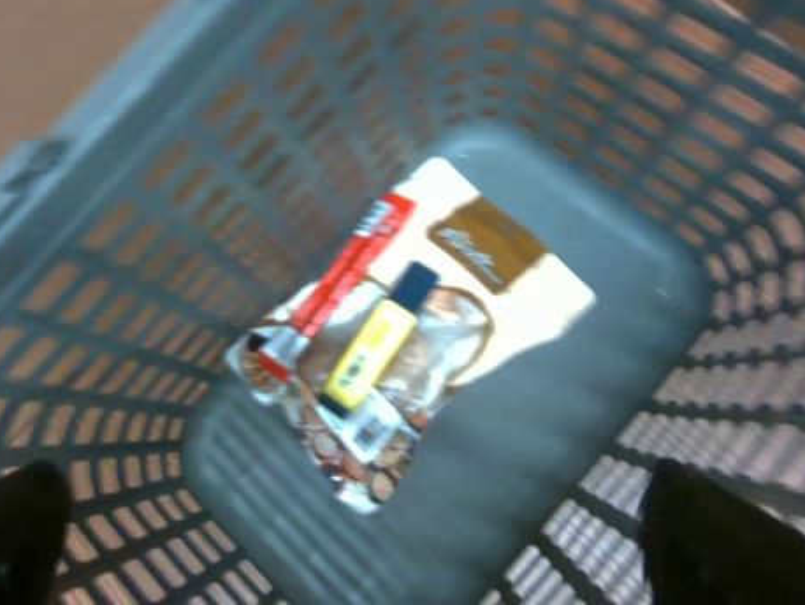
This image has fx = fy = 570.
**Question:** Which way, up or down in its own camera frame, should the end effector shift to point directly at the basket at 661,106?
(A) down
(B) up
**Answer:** (B)

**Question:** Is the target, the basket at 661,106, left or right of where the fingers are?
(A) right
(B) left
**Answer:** (A)

